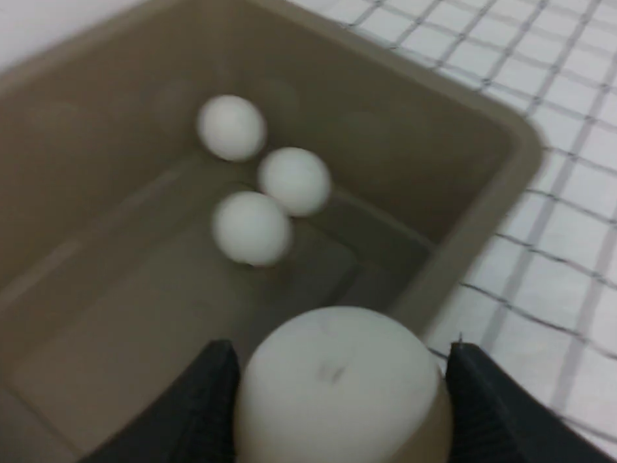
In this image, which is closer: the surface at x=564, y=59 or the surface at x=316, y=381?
The surface at x=316, y=381

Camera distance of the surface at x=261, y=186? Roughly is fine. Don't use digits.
Three hundred eighty millimetres

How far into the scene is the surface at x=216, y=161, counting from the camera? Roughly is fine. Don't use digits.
Three hundred ninety-three millimetres

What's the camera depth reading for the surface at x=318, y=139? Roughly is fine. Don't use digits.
Three hundred seventy-eight millimetres

